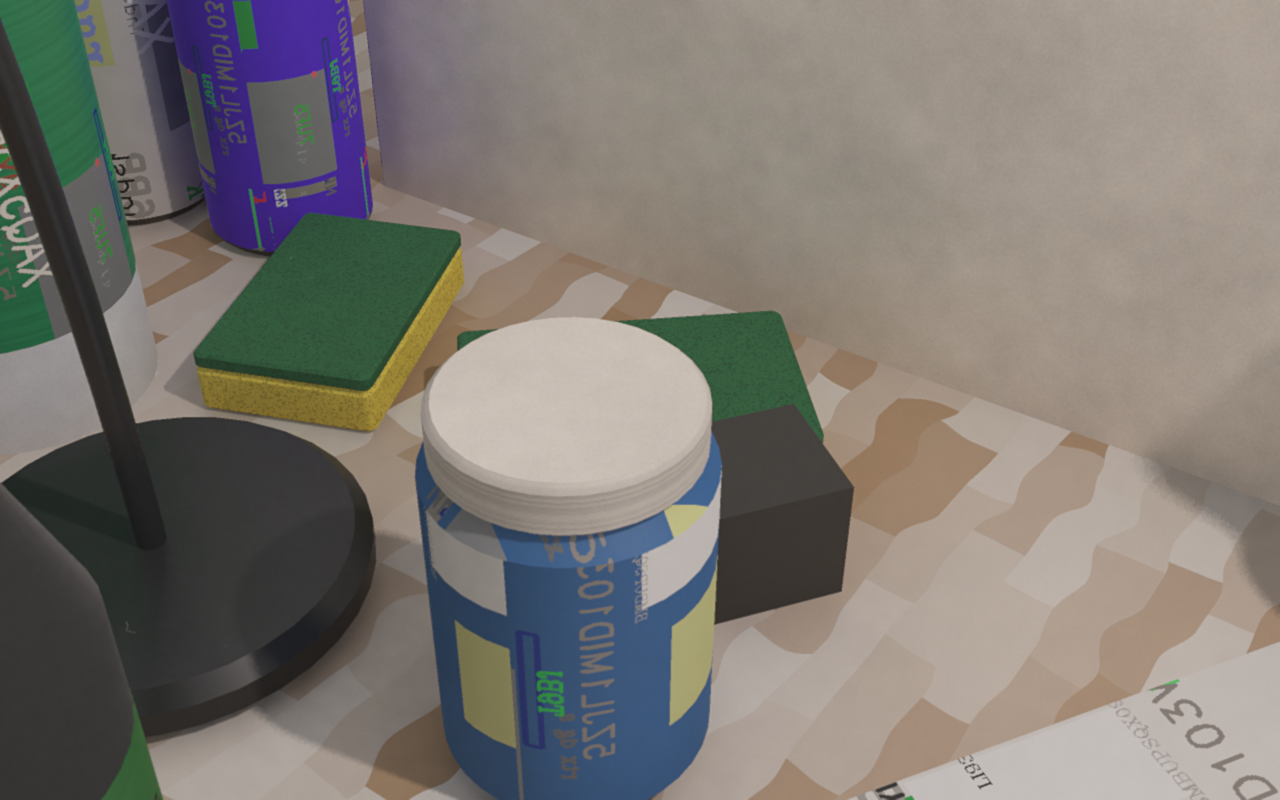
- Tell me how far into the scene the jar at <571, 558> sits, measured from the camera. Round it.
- About 32 cm from the camera.
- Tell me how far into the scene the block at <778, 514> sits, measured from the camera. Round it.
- About 42 cm from the camera.
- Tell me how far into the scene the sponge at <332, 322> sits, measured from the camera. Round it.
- About 52 cm from the camera.
